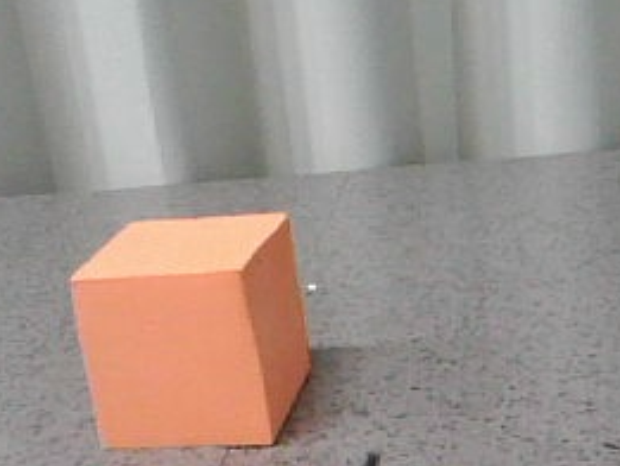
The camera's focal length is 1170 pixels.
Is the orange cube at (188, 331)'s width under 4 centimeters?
Nope
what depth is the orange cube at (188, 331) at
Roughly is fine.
15 inches, roughly.
